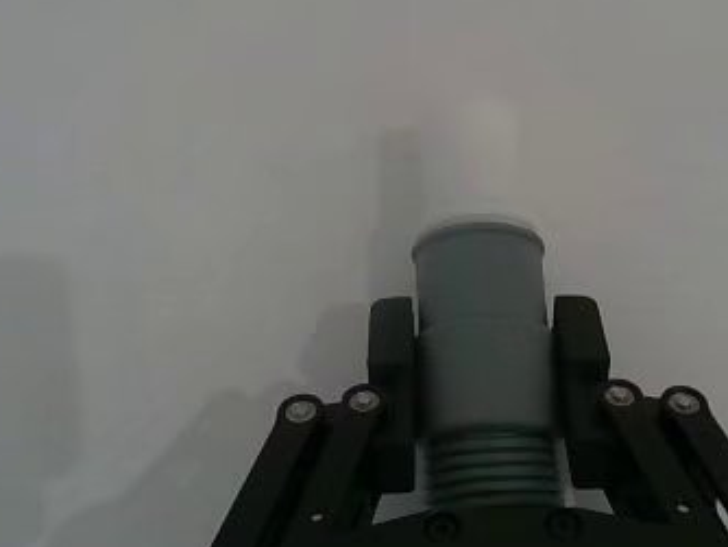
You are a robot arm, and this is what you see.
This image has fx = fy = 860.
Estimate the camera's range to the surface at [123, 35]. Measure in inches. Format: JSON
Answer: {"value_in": 8.9}
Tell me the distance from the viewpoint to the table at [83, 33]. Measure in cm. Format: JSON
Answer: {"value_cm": 22.8}
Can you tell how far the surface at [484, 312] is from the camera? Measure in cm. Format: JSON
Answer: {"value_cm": 15.6}
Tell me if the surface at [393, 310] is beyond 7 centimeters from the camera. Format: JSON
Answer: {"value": true}
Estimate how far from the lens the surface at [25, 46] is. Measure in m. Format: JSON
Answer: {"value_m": 0.229}
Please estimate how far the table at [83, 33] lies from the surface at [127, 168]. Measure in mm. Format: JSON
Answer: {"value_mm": 43}
